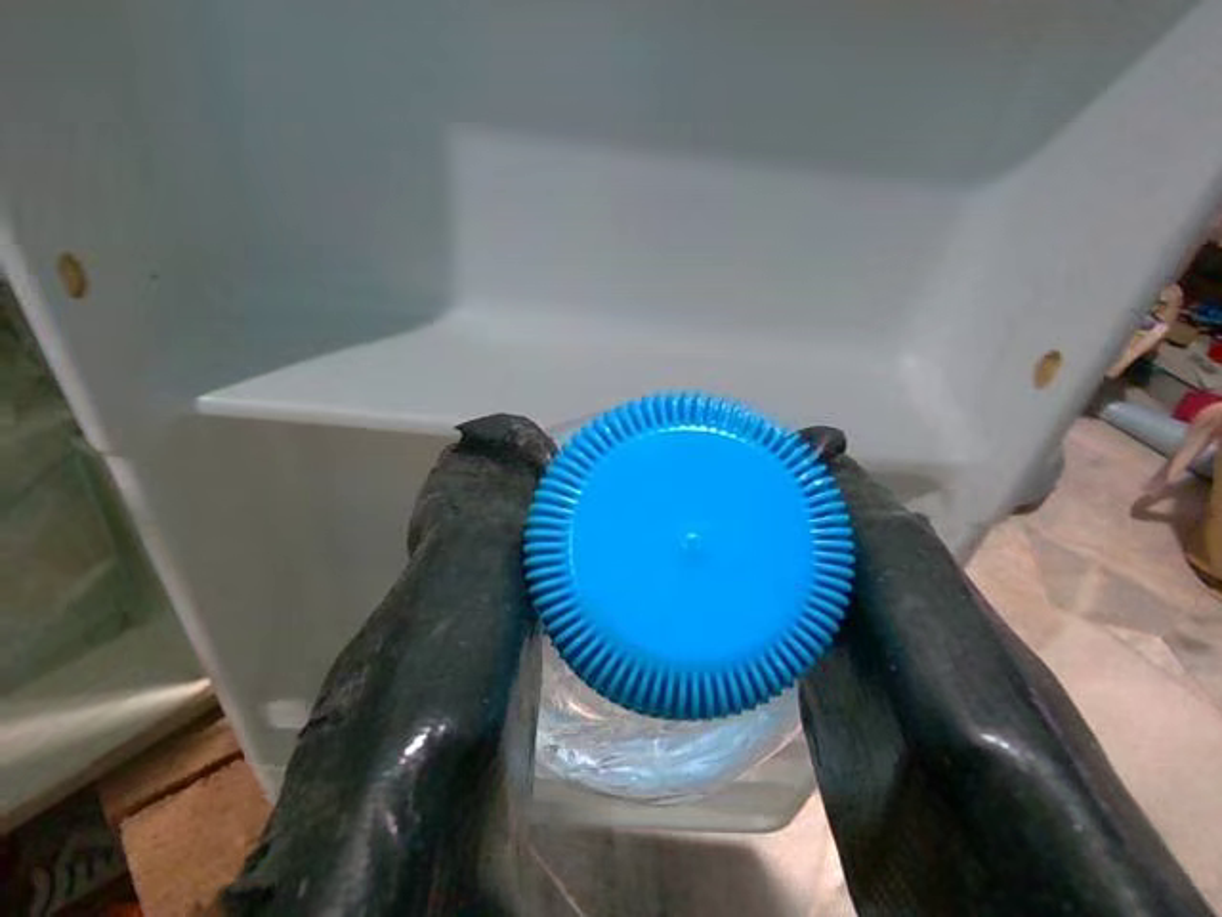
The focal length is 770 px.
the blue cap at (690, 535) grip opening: 0.030 m.
